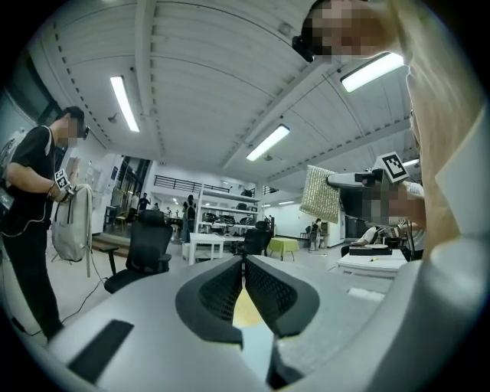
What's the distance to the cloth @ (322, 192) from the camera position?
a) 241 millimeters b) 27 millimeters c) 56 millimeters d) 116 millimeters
a
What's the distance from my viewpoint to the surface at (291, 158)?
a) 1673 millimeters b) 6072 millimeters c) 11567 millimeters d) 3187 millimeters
d
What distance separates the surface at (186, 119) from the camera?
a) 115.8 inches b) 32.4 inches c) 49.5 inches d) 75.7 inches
d
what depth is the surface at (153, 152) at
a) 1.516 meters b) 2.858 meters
b
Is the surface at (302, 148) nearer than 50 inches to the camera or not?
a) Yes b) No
b
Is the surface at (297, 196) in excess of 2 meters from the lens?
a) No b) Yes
b
